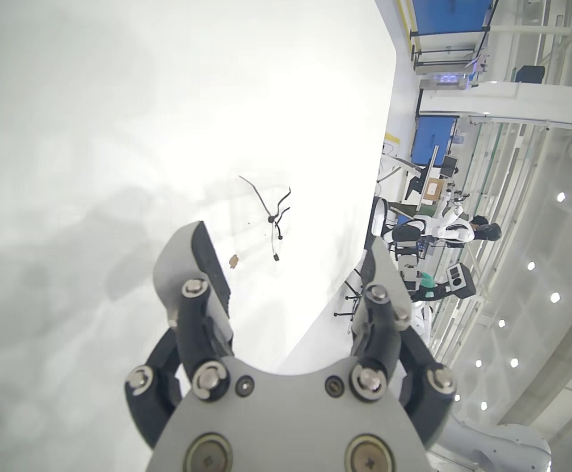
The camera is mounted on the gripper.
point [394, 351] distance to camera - 3 inches
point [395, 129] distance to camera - 136 inches
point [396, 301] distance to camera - 3 inches
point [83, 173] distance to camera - 4 inches
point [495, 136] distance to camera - 166 inches
